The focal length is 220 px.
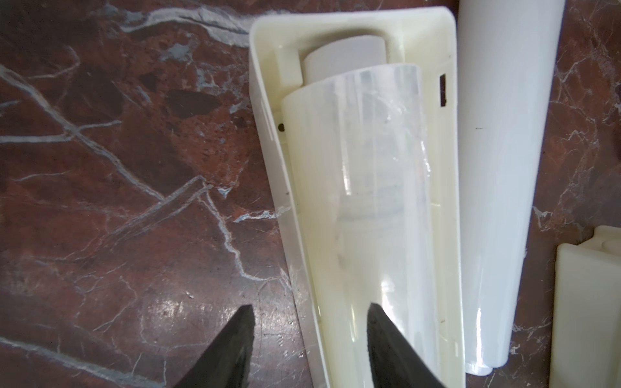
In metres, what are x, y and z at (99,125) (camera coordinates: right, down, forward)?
(-0.112, -0.034, 0.116)

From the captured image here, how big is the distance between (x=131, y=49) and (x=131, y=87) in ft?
0.058

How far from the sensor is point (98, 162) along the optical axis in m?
0.118

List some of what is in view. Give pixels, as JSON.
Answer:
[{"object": "open dispenser", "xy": [268, 134]}]

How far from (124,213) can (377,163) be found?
0.461 ft

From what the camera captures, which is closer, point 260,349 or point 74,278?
point 74,278

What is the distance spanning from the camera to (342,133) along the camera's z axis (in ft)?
0.281

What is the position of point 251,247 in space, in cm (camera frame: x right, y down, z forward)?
(-4.0, 3.5, 15.0)

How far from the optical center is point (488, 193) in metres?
0.148

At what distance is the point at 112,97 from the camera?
0.116 meters

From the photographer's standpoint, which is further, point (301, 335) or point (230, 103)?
point (301, 335)

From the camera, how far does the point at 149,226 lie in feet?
0.425

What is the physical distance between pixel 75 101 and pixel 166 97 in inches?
1.65

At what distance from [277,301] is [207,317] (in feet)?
0.155

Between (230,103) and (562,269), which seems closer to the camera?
(230,103)

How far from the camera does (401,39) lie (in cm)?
9.7

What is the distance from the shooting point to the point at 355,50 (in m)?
0.086

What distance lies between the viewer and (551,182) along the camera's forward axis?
236 mm
